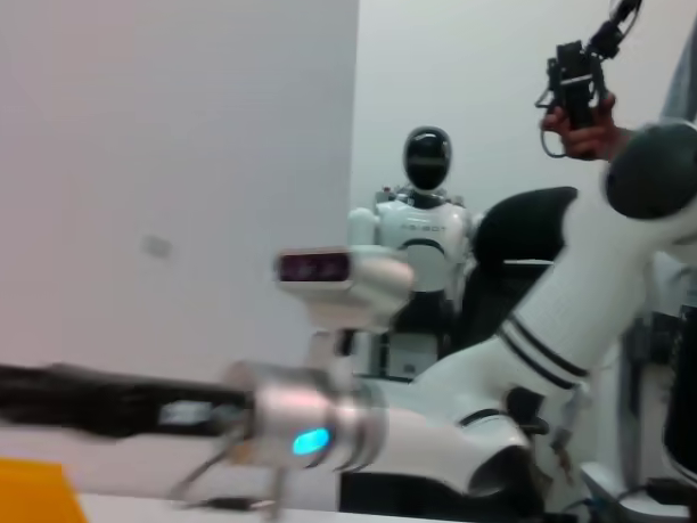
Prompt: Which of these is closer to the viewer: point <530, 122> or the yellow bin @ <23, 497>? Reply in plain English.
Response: Comparing how far point <530, 122> and the yellow bin @ <23, 497> are from the camera, the nearer is the yellow bin @ <23, 497>.

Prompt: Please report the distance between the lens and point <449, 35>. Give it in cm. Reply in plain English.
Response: The estimated depth of point <449, 35> from the camera is 251.9 cm.

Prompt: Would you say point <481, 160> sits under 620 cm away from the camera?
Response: Yes.

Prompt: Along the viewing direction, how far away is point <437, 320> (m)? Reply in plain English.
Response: The camera sees point <437, 320> at a depth of 2.379 m.

